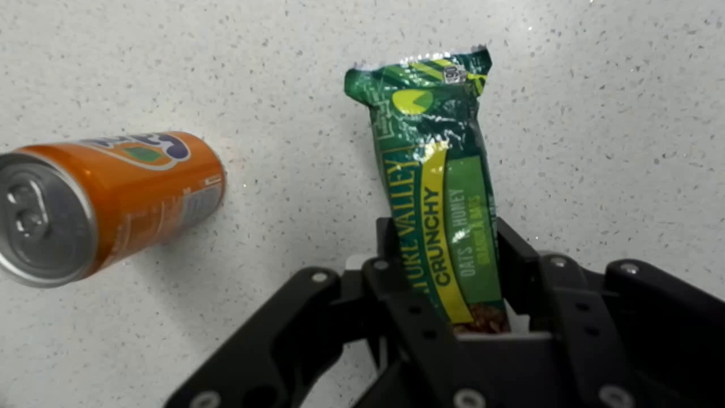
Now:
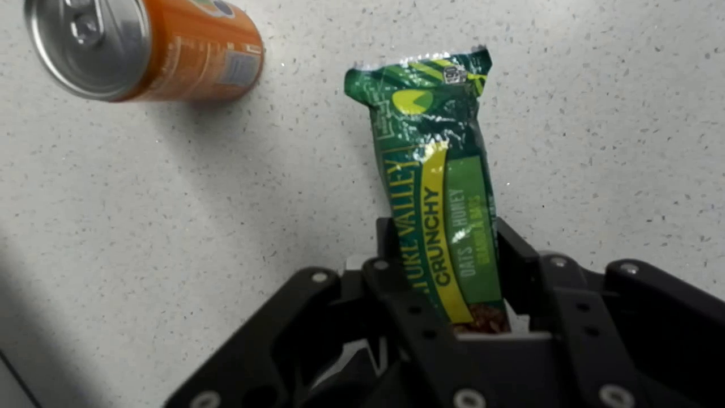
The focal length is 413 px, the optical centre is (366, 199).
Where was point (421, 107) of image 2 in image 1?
moved
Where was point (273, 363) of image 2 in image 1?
on the gripper
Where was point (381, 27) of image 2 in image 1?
[338, 147]
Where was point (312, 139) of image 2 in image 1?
[280, 255]
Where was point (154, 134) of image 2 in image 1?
hidden
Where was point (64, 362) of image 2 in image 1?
out of view
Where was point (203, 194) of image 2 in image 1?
[175, 312]
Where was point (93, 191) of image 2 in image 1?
[63, 315]
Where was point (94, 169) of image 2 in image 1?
[62, 294]
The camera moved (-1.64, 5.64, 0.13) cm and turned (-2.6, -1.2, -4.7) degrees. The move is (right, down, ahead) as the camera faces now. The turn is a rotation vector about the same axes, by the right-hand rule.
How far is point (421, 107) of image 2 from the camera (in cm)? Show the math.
In image 1: it moved, so can't triangulate
Depth by eye ≈ 14.2 cm
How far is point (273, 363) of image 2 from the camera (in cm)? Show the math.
In image 1: it moves with the camera, so can't triangulate
Depth by eye ≈ 8.6 cm
